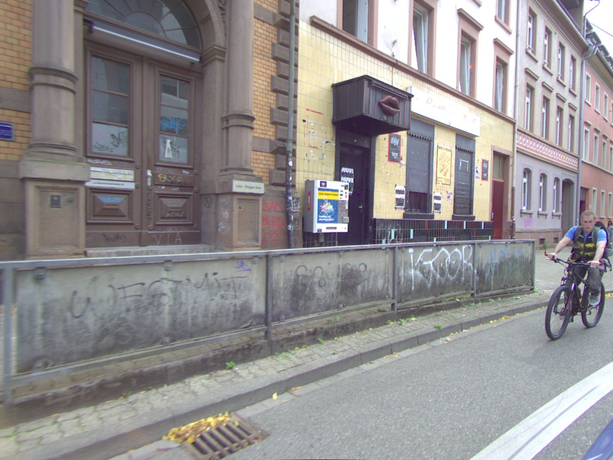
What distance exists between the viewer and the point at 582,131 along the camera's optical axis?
70.4 ft

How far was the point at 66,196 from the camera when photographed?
477cm

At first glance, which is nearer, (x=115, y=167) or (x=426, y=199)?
(x=115, y=167)

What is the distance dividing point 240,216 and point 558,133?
1891 cm

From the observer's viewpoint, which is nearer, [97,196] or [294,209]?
[97,196]

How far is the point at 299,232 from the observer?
24.7 ft

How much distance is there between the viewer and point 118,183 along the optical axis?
6118 mm

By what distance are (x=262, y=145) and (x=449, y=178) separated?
23.0 ft

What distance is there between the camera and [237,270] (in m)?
3.68

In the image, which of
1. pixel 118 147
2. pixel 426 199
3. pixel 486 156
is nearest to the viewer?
pixel 118 147

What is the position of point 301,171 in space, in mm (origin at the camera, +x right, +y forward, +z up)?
(-102, 7827, 1167)

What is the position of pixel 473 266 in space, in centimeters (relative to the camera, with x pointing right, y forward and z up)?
(286, 638, -61)

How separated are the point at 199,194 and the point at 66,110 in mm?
2522

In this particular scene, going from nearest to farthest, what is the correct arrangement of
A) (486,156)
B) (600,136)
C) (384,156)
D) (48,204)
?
(48,204) → (384,156) → (486,156) → (600,136)

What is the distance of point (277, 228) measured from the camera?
7.18m

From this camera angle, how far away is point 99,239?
5946 mm

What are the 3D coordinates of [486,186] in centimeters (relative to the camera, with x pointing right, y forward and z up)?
(651, 1345, 152)

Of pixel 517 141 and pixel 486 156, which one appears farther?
pixel 517 141

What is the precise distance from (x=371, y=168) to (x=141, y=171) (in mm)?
5250

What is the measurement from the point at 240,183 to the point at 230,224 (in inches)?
27.4

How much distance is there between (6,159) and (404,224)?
8199 millimetres

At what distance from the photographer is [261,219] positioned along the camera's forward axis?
695 cm

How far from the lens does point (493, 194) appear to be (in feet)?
44.9
